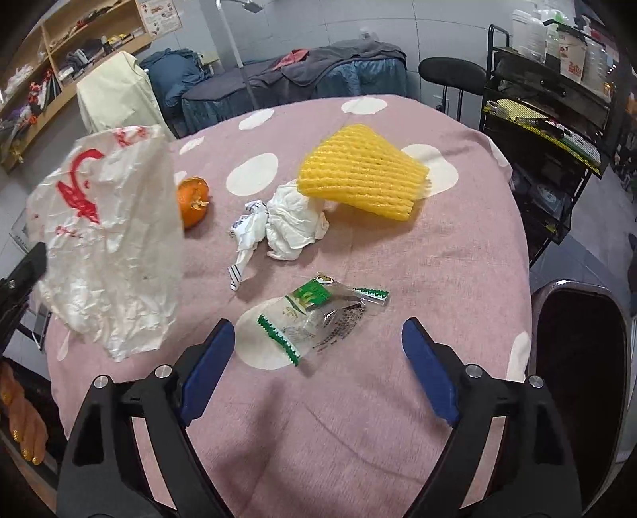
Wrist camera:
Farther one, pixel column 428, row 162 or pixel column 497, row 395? pixel column 428, row 162
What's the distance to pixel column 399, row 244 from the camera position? ~17.8 centimeters
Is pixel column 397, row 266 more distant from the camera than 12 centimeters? yes
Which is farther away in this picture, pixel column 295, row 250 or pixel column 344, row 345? pixel column 295, row 250
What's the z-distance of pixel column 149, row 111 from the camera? ~99.6 centimeters
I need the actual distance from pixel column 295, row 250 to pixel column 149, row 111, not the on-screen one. ~152.2 centimeters
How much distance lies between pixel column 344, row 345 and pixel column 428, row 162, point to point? ~17.8 centimeters
